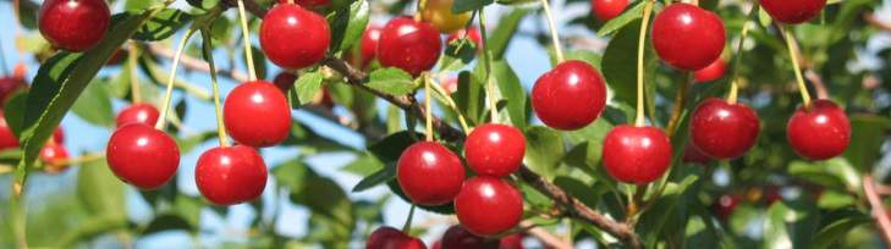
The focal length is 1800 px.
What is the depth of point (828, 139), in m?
0.538
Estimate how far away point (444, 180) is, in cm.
49.0
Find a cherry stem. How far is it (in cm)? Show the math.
Location: (214, 87)
Opposite edges: (204, 29), (224, 145)
Size in the image = sqrt((224 - 204)^2 + (145 - 29)^2) = 118 px
Physical size: about 3.2 cm
Distance = focal length * physical size / size in the image = 1800 * 3.2 / 118 = 48.8 cm
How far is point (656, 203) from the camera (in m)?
0.595
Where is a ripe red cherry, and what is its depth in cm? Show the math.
Location: (570, 95)
Opposite edges: (534, 110), (603, 82)
Size in the image = sqrt((603 - 534)^2 + (110 - 82)^2) = 74 px
Physical size: about 2.0 cm
Distance = focal length * physical size / size in the image = 1800 * 2.0 / 74 = 48.6 cm
